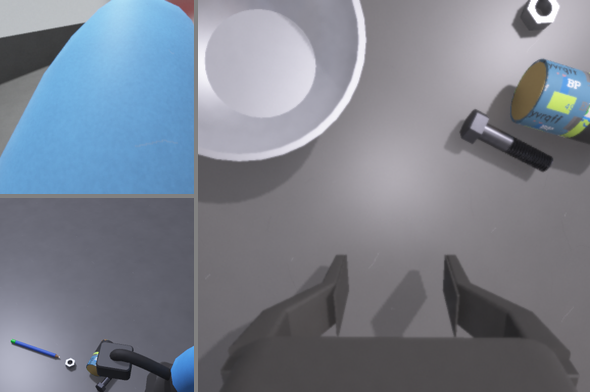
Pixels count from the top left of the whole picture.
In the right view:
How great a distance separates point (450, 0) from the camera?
173 millimetres

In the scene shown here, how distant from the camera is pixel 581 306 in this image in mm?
186

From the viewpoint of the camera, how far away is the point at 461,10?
17.4cm

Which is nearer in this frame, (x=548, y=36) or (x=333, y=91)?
(x=333, y=91)

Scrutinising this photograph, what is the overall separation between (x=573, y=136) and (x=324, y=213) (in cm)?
13.8

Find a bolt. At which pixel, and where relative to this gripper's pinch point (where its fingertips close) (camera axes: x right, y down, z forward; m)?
[502,141], offset (0.057, -0.068, 0.010)

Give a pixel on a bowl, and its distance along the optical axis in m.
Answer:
[241,70], 0.156 m

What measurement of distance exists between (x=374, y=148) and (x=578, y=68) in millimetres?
129

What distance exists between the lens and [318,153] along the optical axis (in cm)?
16.5

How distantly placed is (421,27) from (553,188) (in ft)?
0.393

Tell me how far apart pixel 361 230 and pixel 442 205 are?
0.048 meters

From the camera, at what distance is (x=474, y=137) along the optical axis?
0.164m

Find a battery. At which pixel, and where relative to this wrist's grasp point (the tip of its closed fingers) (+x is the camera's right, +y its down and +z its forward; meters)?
(580, 106), offset (0.088, -0.082, -0.006)

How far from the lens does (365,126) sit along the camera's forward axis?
16.8 centimetres

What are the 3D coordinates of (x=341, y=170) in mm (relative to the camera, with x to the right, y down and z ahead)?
(-29, -14, 167)

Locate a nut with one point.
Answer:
(536,20)

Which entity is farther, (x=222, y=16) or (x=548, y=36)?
(x=548, y=36)

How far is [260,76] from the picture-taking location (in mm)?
157

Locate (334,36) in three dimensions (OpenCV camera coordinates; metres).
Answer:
(-0.030, -0.079, 0.151)

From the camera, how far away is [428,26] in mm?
172
